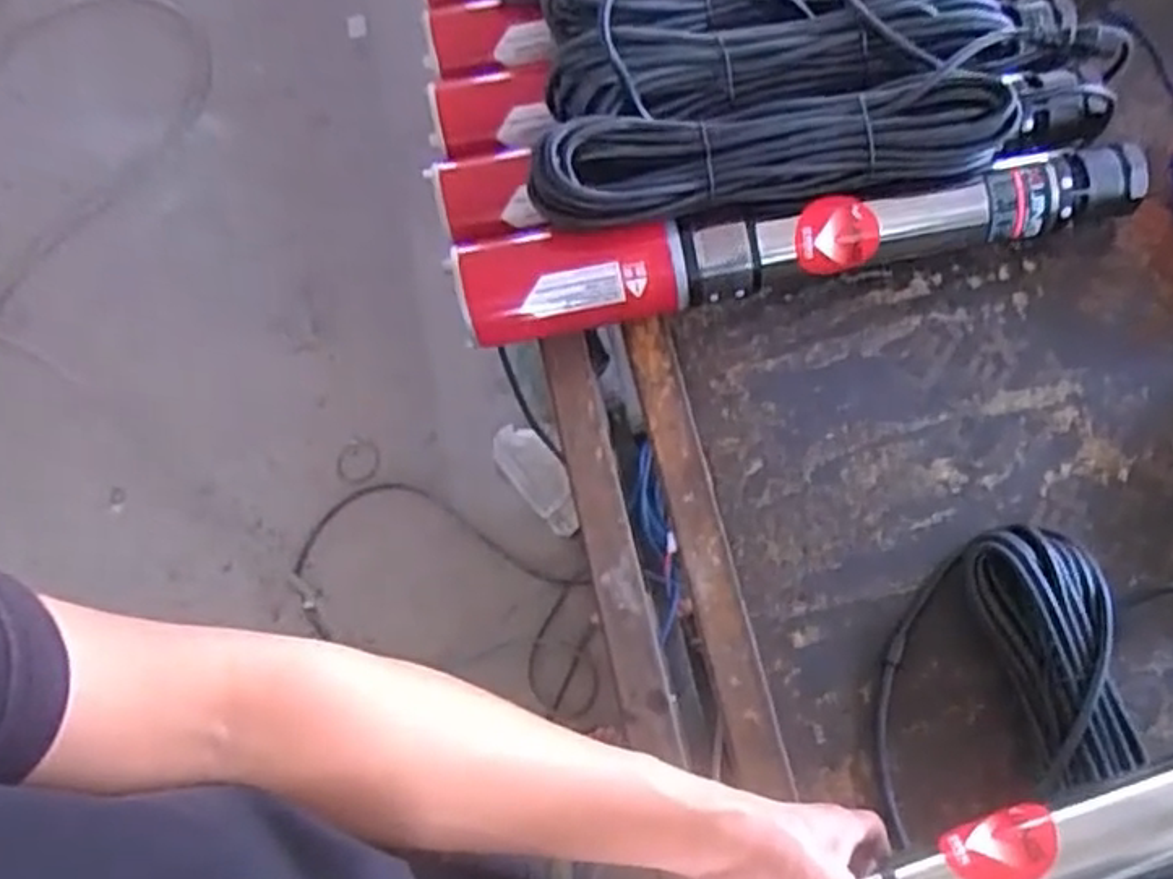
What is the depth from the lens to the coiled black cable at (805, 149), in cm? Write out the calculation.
Edge pixels: (528, 184), (1019, 123)
Actual span across the line of sight: about 35.2 cm
Span in pixels = sqrt((1019 - 528)^2 + (184 - 123)^2) = 495 px
Focal length: about 950 px
Depth = focal length * actual span / span in pixels = 950 * 35.2 / 495 = 67.6 cm
